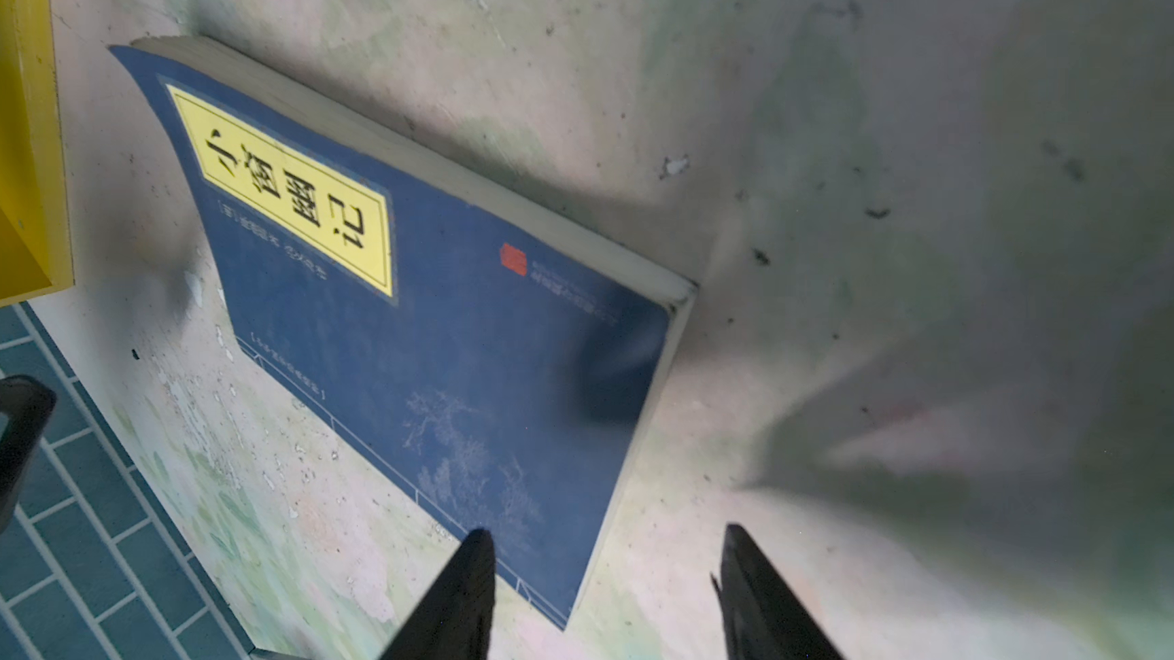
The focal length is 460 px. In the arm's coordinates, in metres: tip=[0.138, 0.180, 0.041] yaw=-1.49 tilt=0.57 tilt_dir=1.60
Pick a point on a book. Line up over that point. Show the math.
Book: at (469, 332)
Going straight down, the gripper lands at: (656, 456)
Offset right in the image: about -0.050 m
Offset up in the image: about 0.024 m
Image right, in the arm's axes = (cos(yaw), sin(yaw)) = (cos(-1.49), sin(-1.49)) = (0.081, -0.997)
Image up, in the arm's axes = (-sin(yaw), cos(yaw)) = (0.997, 0.081)
Move = offset right * image right + offset up * image up = -0.050 * (0.081, -0.997) + 0.024 * (0.997, 0.081) = (0.020, 0.052) m
Goal = tip + move = (0.138, 0.180) + (0.020, 0.052) = (0.158, 0.232) m
Length of the move = sqrt(0.020^2 + 0.052^2) = 0.056 m
Lined up to begin with (within 0.02 m)? 0.056 >= 0.02, so no
